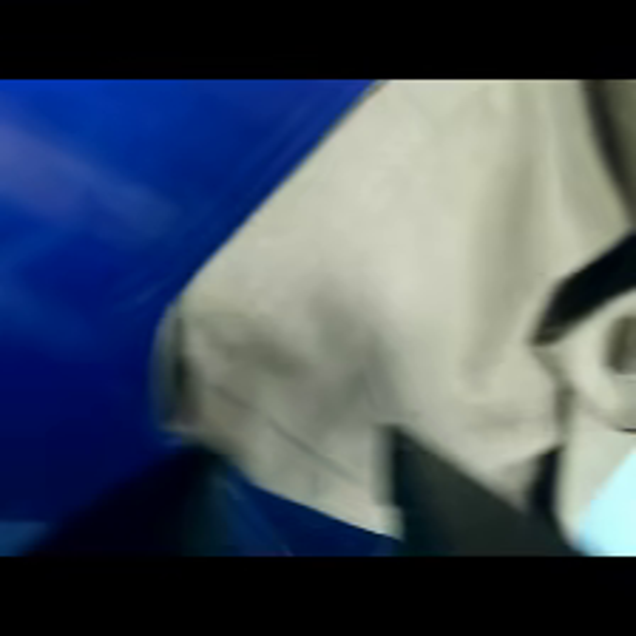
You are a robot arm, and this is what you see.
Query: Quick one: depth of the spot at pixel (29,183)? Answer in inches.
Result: 5.2 inches
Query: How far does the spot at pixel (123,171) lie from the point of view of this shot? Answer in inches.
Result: 5.5 inches
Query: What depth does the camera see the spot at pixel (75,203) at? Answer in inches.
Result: 5.4 inches
